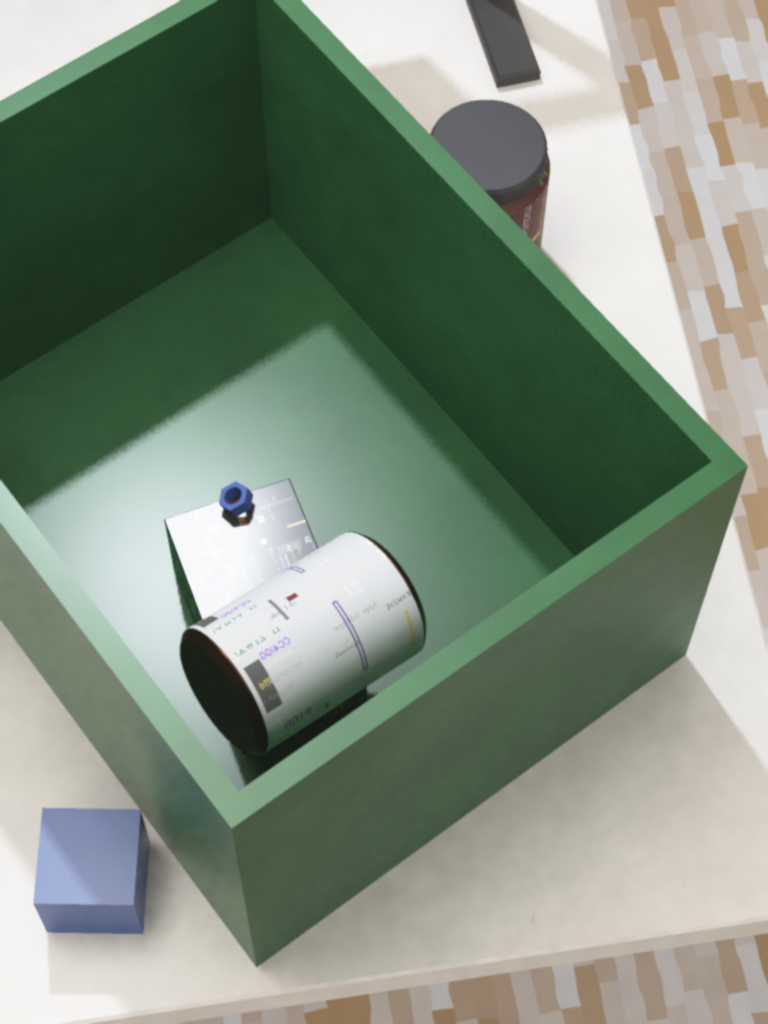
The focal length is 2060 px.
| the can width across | 2.9 in |
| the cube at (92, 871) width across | 2.4 in |
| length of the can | 5.0 in |
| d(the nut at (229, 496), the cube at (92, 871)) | 8.6 in |
